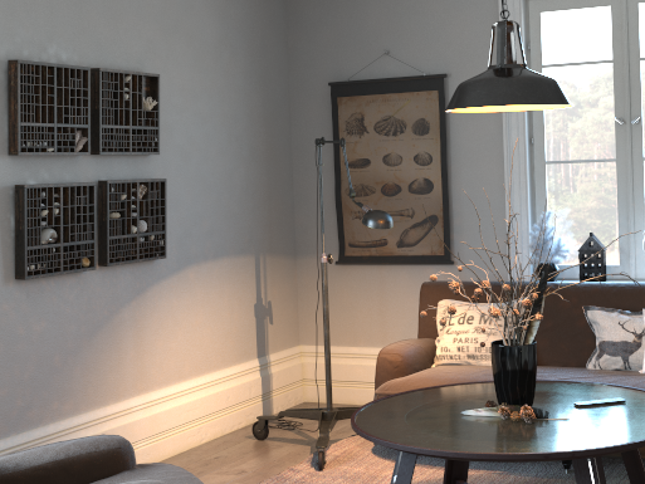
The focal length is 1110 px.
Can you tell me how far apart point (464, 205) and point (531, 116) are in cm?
66

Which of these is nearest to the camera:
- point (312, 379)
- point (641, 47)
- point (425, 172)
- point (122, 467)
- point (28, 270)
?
point (122, 467)

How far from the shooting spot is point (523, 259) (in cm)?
642

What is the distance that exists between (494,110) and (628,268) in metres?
2.11

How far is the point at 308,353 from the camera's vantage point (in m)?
7.14

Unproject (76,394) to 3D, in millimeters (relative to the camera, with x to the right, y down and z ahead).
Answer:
(-1144, 707, 5354)

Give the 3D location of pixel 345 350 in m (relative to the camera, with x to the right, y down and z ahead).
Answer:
(0.15, 0.68, 7.03)

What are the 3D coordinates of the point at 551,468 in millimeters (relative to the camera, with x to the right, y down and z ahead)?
(1082, 1070, 5249)

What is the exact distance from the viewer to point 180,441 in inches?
236

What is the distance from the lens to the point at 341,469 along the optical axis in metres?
5.39

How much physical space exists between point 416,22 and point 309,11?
2.43 ft

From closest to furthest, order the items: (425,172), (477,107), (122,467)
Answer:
(122,467) → (477,107) → (425,172)

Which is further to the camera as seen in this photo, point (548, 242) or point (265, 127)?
point (265, 127)

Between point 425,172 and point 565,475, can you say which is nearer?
point 565,475

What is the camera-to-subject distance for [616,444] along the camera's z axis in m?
3.74

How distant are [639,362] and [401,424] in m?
1.63

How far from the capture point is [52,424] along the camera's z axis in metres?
5.20

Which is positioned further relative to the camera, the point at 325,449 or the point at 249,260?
the point at 249,260

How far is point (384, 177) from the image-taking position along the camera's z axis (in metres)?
6.78

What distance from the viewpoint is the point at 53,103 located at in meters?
5.12

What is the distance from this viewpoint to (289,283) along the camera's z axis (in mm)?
7090

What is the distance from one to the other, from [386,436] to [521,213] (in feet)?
8.82

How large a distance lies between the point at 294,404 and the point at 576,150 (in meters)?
2.36
